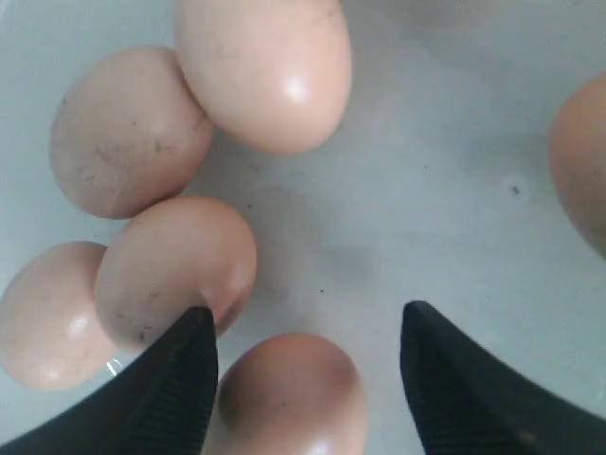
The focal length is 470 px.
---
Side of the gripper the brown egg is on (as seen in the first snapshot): left
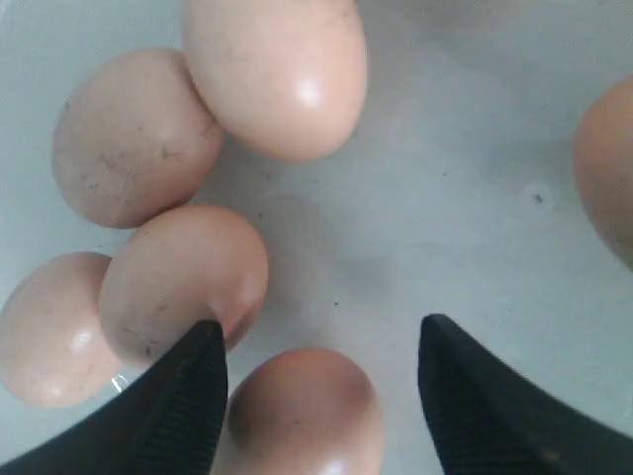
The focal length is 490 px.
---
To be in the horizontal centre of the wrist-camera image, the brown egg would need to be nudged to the right.
